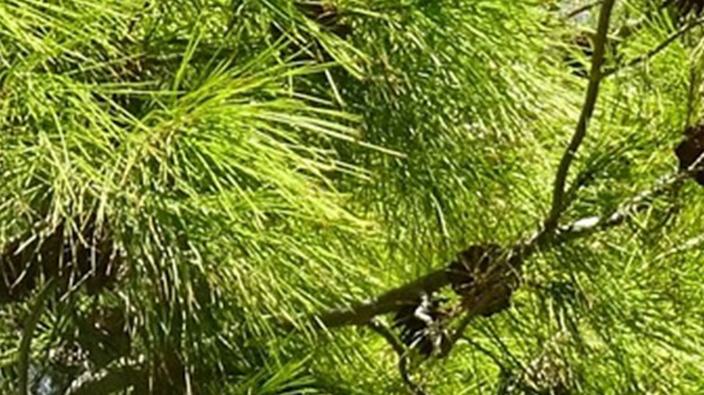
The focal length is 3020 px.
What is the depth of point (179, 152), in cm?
215.7
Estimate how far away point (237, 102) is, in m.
2.202
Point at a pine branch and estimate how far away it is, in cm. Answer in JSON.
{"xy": [516, 255], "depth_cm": 245.4}
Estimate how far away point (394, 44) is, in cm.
255.7
